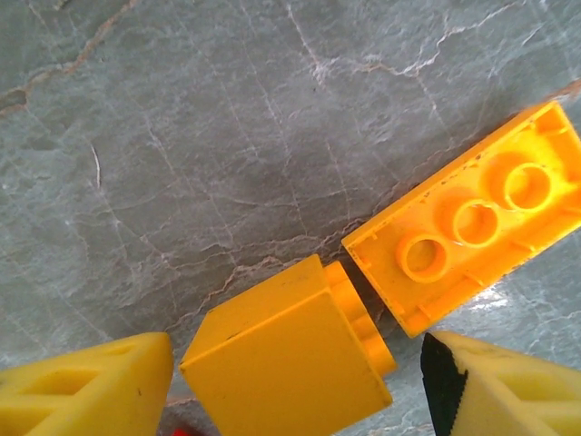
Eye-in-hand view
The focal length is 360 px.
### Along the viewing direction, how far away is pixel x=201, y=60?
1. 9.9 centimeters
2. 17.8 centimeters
1.

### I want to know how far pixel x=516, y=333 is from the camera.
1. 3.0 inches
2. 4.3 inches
2.

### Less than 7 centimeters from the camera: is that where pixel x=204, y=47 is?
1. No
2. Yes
1.

